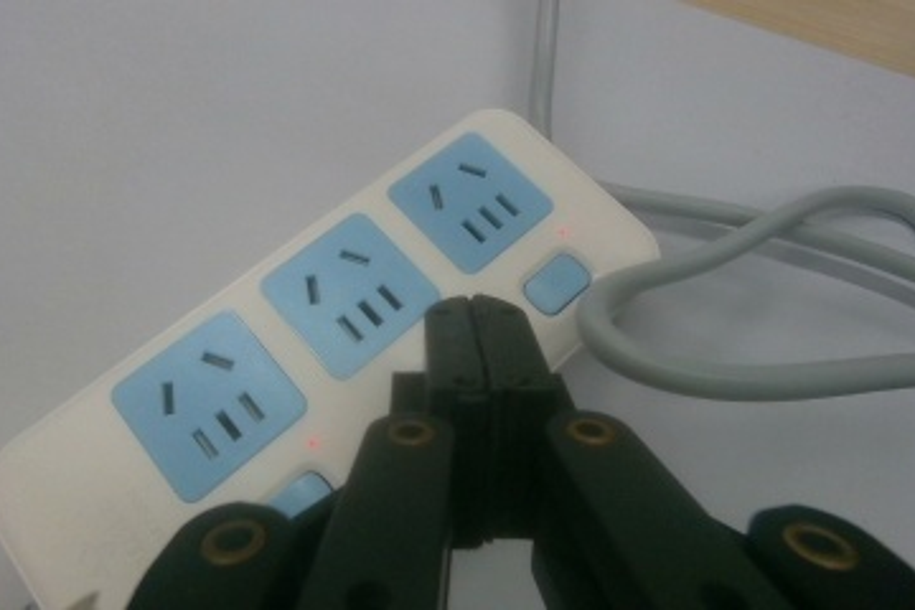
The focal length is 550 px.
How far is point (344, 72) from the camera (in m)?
0.201
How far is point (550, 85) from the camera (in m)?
0.175
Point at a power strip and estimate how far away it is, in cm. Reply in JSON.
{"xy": [224, 418], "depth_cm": 12.5}
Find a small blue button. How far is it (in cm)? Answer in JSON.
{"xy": [557, 283], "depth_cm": 14.2}
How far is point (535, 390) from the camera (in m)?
0.080
